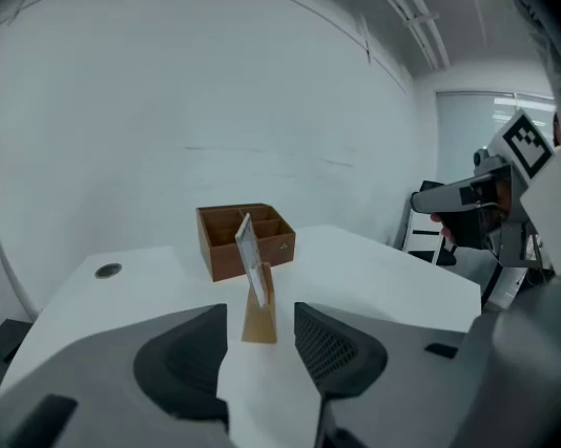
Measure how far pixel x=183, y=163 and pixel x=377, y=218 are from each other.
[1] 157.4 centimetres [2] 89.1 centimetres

1

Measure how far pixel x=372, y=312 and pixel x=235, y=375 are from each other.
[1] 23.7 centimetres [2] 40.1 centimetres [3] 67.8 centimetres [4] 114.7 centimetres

1

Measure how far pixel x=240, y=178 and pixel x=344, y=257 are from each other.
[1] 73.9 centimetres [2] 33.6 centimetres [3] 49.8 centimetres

3

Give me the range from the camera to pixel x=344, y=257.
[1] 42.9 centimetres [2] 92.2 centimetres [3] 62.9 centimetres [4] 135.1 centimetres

1

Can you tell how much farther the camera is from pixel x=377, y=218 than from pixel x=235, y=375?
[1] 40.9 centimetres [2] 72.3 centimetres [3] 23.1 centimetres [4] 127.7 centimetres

4

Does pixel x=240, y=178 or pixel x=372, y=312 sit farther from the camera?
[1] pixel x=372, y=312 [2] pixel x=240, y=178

2

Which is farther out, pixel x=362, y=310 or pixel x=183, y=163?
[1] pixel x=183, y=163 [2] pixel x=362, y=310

1

